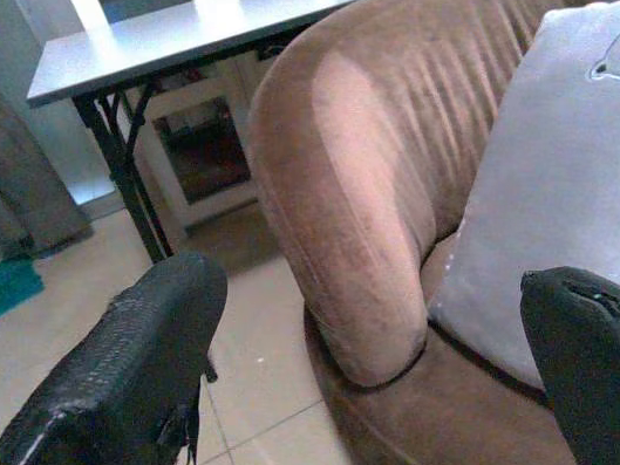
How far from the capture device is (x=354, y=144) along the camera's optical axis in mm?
568

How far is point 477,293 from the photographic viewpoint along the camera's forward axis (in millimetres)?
506

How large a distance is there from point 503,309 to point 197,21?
2.604 ft

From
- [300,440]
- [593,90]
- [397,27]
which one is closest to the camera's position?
[593,90]

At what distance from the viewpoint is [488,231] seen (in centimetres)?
50.4

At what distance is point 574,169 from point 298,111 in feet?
1.00

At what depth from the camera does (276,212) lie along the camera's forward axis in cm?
51.5

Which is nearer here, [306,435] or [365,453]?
[365,453]

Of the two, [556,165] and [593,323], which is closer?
[593,323]

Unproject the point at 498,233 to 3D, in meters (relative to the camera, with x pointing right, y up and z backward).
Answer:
(0.197, -0.001, -0.490)

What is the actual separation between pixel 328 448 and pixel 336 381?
1.162ft

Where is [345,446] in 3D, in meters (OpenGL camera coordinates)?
(0.068, -0.413, -0.909)

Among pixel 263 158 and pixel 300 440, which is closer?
pixel 263 158

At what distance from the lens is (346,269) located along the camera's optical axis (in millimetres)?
488

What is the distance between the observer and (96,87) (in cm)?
72.7

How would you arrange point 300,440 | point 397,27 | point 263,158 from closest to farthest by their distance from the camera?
point 263,158
point 397,27
point 300,440

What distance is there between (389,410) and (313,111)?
1.189ft

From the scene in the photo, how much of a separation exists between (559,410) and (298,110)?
20.53 inches

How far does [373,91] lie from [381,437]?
1.459 feet

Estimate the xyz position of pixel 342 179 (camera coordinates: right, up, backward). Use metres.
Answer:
(0.036, 0.057, -0.519)

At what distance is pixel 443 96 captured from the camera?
71.0 centimetres

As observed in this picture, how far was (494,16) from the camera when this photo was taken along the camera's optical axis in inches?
29.37

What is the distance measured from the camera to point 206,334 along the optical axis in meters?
0.09
